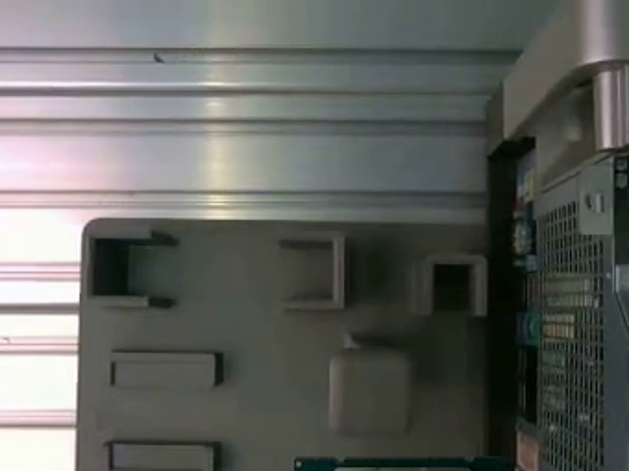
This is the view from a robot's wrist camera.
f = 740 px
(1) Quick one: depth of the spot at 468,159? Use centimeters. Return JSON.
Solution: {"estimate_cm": 39.8}
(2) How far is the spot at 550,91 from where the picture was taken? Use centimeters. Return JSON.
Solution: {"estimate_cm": 27.0}
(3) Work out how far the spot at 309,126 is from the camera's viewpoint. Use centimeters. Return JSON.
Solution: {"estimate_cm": 40.4}
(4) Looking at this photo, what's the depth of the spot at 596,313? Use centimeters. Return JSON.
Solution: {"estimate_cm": 25.5}
